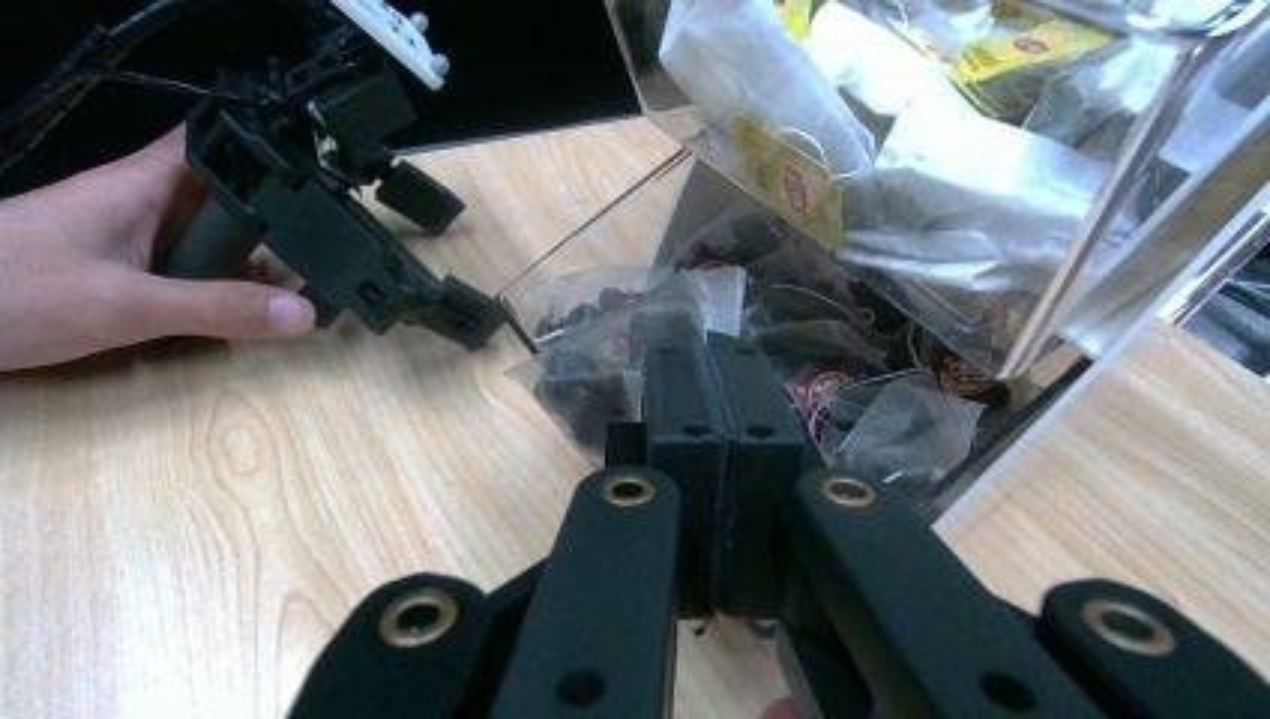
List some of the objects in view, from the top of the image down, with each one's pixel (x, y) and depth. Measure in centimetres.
- white tea bag: [858, 55]; 12.5 cm
- clear acrylic organizer box: [1001, 241]; 11.5 cm
- clear plastic packet: [801, 304]; 19.6 cm
- clear plastic packet: [909, 429]; 15.9 cm

